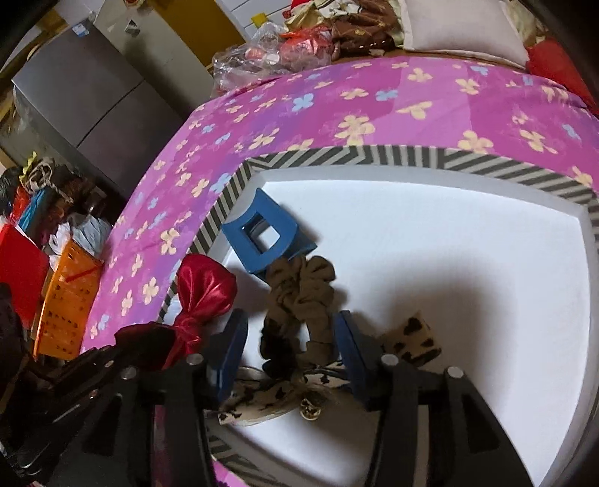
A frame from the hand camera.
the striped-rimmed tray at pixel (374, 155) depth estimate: 15.1 cm
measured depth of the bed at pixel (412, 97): 21.1 cm
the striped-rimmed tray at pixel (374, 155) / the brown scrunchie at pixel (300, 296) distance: 11.6 cm
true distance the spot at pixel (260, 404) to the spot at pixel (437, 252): 14.2 cm
